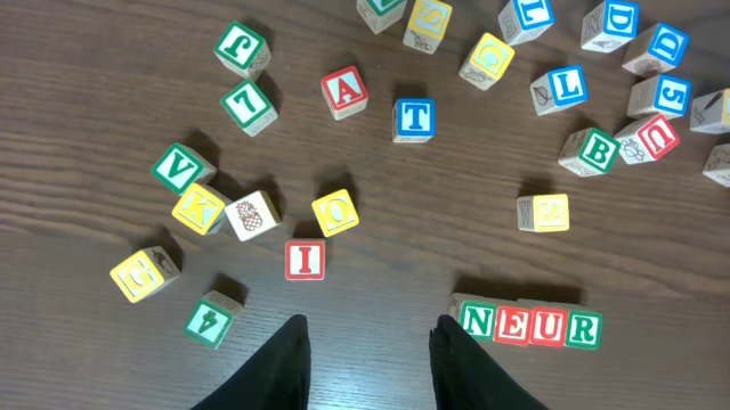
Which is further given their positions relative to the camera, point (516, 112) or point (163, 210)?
point (516, 112)

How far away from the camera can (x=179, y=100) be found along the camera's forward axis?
0.31 meters

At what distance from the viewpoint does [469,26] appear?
1.084 ft

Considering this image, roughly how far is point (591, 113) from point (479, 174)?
0.398ft

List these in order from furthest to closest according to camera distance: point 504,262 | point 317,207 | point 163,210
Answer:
point 504,262
point 163,210
point 317,207

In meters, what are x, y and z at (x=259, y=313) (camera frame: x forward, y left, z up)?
(0.314, 0.092, -0.092)

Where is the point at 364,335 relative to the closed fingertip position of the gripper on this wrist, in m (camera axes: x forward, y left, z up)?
(0.224, 0.002, -0.079)

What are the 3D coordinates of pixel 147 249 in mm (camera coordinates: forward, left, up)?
(284, 170, -34)

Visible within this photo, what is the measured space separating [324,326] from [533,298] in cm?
18.7

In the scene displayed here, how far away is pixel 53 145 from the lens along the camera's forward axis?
0.993 feet

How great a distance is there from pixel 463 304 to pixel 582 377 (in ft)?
0.48

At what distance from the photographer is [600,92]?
33.9 centimetres

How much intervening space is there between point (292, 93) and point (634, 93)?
0.31 metres

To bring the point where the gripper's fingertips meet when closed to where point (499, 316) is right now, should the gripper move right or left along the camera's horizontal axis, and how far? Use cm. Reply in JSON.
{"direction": "right", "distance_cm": 10.7}

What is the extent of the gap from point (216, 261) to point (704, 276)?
44.5 cm

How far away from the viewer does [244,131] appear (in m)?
0.31

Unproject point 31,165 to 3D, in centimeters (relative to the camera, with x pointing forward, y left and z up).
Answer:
(30.1, 27.6, 3.3)

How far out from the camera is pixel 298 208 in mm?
317

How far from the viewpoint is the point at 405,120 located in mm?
294

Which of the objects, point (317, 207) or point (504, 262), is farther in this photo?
point (504, 262)

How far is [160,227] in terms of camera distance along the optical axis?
0.31 meters

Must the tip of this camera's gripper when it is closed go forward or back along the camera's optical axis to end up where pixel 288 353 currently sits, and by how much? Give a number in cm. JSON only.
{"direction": "back", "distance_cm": 1.9}

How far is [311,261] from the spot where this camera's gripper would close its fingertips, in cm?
19.7

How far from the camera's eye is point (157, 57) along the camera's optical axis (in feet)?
1.02

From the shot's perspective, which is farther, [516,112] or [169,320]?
[516,112]

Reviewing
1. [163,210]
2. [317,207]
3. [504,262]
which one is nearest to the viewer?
[317,207]

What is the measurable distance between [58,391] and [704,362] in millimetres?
569
